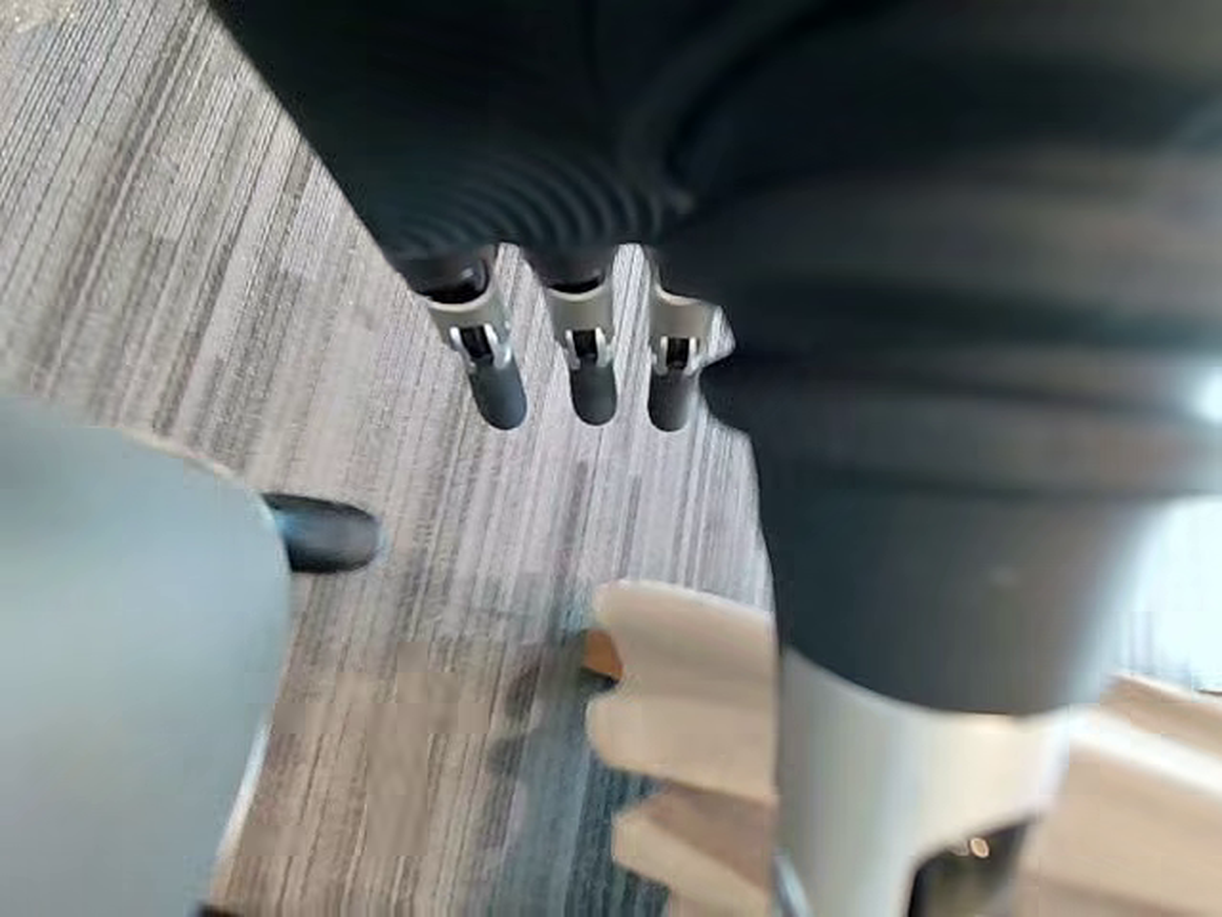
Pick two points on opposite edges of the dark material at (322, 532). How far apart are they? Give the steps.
True size ≈ 6.3 cm
Edges: (322, 501), (322, 572)
Apparent size = 572 − 501 = 71 px
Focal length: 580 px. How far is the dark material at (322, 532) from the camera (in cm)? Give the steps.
Depth = focal length × true size ÷ apparent size = 580 × 6.3 ÷ 71 = 51.5 cm
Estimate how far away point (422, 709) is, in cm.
56.0
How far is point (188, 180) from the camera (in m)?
0.510
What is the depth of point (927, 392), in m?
0.055
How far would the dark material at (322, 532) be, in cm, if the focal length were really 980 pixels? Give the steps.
Depth = focal length × true size ÷ apparent size = 980 × 6.3 ÷ 71 = 87.0 cm
